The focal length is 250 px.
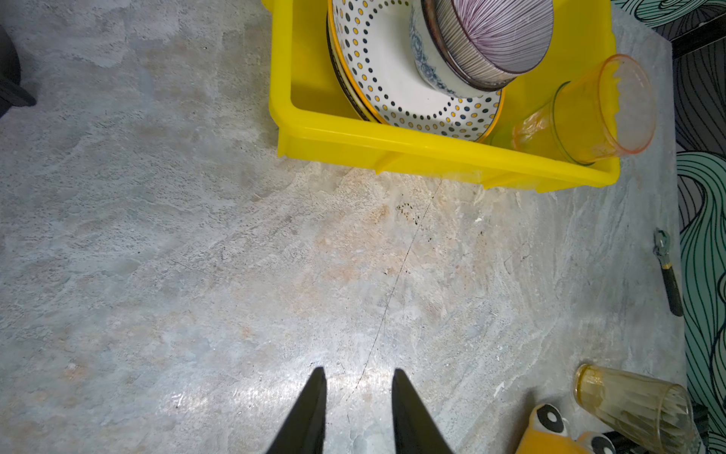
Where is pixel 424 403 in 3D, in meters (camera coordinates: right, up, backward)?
(0.076, -0.179, -0.289)

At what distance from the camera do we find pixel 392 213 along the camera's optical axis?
28.8 centimetres

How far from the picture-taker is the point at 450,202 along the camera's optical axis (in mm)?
317

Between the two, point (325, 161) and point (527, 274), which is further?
point (527, 274)

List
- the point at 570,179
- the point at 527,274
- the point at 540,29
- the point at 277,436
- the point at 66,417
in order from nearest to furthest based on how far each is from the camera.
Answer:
1. the point at 277,436
2. the point at 66,417
3. the point at 540,29
4. the point at 570,179
5. the point at 527,274

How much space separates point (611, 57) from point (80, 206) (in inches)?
17.67

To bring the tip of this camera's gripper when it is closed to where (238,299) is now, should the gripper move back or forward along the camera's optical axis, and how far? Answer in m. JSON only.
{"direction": "forward", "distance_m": 0.134}

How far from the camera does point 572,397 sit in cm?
37.6

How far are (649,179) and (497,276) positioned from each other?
1.404 ft

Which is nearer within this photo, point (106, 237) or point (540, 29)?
point (106, 237)

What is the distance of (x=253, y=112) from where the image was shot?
0.241 meters

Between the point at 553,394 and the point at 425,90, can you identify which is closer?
the point at 425,90

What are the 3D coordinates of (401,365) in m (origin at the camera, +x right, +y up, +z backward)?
(0.048, -0.135, -0.281)

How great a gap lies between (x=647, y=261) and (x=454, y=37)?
56.7 cm

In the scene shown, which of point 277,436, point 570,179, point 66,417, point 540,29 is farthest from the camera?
point 570,179

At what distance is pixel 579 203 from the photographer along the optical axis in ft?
1.336

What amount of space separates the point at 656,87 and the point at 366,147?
0.714 meters

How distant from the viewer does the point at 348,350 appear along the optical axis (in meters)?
0.261

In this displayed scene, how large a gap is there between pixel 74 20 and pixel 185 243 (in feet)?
0.591

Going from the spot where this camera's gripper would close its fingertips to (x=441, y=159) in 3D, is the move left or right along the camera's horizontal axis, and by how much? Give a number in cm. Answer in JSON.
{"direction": "right", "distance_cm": 6.9}

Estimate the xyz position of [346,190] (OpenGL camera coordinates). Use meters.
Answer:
(-0.012, 0.042, -0.270)

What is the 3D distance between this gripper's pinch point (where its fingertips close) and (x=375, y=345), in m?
0.189

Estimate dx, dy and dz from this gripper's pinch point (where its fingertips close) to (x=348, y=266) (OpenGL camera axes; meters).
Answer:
(-0.008, 0.019, -0.172)

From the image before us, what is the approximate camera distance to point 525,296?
35.4 cm

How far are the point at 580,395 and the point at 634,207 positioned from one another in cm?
33.3

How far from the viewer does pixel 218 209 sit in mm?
226

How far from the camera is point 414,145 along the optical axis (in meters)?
0.187
